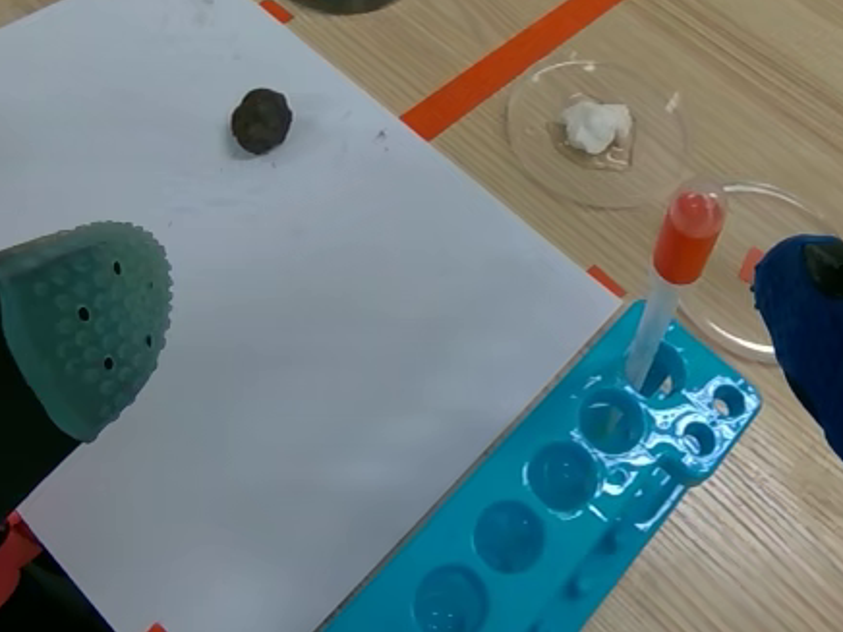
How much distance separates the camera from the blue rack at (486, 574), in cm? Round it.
25 centimeters.
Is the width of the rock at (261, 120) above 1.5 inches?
No.
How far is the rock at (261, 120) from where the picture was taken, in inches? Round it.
13 inches.
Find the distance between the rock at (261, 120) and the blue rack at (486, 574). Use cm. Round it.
21 centimeters.
